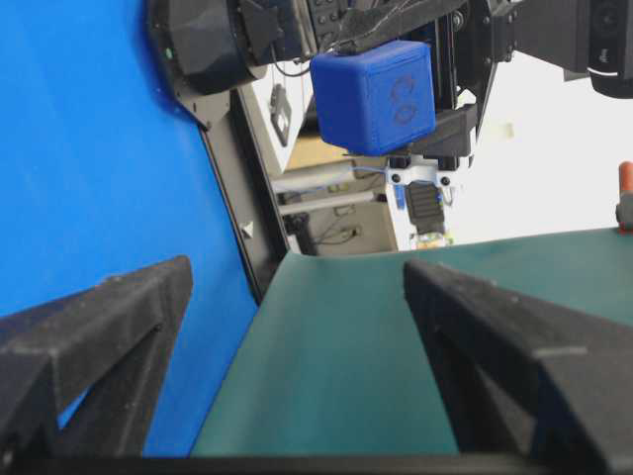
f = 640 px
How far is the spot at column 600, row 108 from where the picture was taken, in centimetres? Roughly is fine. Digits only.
283

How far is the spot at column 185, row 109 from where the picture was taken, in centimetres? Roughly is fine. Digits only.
71

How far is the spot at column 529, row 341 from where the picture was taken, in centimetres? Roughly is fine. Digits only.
9

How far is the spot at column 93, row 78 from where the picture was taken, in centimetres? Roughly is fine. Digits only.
58

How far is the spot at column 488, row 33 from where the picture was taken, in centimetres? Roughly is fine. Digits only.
35

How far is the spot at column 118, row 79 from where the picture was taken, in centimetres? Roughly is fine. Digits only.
62

